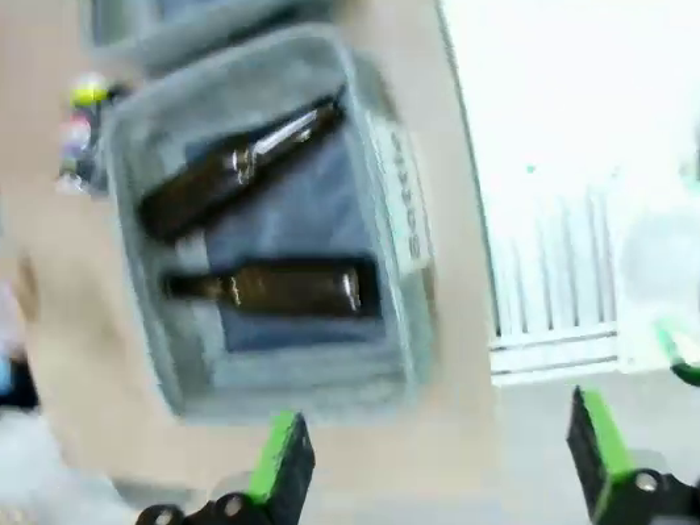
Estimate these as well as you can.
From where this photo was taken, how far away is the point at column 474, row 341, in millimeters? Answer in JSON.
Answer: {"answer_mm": 392}
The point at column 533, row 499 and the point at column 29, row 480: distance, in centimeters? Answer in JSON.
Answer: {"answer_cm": 85.0}
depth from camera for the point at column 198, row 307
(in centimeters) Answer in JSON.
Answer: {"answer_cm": 44.0}
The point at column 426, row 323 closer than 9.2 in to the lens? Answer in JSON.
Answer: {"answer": false}
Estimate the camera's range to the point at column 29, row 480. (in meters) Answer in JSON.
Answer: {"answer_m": 0.525}
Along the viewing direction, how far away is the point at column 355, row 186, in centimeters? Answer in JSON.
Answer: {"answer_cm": 39.3}
